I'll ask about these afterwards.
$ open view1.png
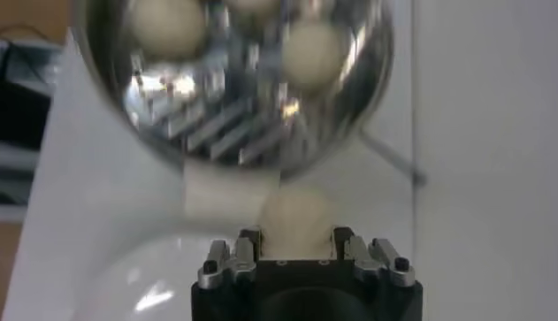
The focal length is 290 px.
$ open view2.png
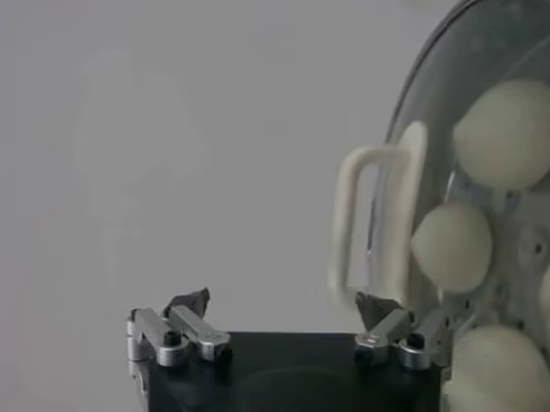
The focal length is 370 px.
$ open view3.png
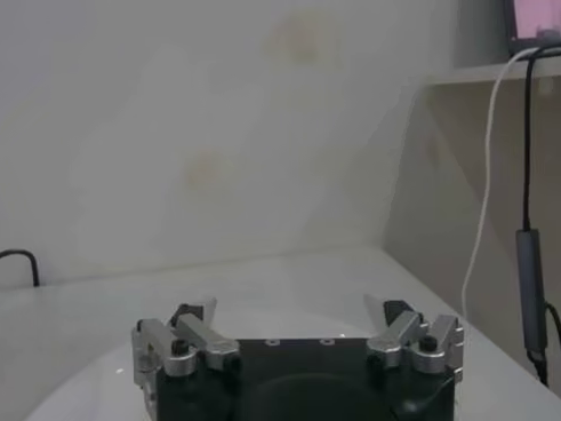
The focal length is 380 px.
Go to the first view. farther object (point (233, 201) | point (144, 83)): point (144, 83)
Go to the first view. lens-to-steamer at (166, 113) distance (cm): 31.5
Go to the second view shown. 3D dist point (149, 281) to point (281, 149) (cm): 29.6
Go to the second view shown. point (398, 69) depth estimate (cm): 55.7
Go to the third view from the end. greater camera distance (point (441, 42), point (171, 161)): point (441, 42)
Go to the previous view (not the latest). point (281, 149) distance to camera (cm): 56.6
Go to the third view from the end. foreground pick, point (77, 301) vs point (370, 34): point (370, 34)
